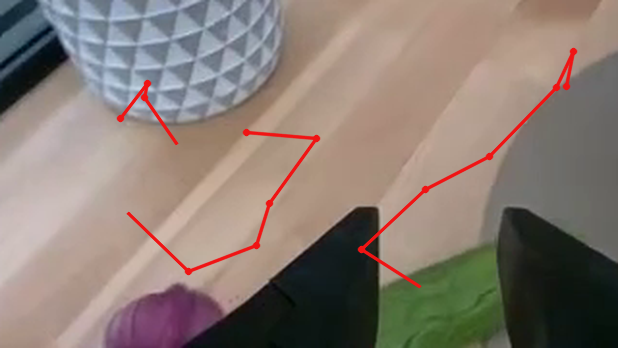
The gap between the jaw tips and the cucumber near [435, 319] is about 17.9 centimeters.
